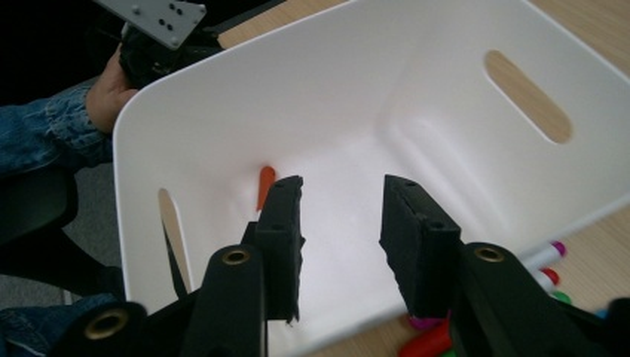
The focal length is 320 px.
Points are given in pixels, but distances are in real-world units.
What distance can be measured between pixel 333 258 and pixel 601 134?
196 millimetres

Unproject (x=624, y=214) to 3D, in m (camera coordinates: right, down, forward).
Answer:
(0.253, 0.030, 0.262)

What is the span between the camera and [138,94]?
0.193 m

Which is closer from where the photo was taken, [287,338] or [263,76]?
[263,76]

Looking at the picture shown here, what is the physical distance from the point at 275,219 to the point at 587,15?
1.526 feet

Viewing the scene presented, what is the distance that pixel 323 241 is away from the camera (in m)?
0.282

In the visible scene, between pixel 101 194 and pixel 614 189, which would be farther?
pixel 101 194

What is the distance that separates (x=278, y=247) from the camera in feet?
0.232

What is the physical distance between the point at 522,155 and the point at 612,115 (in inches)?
2.78

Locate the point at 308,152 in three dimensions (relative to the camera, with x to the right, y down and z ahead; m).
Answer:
(-0.006, -0.025, 0.308)

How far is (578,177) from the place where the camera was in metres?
0.202

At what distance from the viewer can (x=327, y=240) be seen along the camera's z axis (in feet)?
0.926

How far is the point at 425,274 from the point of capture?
72mm

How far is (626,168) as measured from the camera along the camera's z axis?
6.75 inches

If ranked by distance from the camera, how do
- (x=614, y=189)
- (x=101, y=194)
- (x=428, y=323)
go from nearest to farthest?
(x=614, y=189), (x=428, y=323), (x=101, y=194)

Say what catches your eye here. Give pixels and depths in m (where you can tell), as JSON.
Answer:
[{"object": "bin", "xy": [335, 82], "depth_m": 0.257}, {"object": "marker", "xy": [265, 185]}]

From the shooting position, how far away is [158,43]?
11.48 inches

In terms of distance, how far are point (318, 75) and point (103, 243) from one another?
3.579 feet
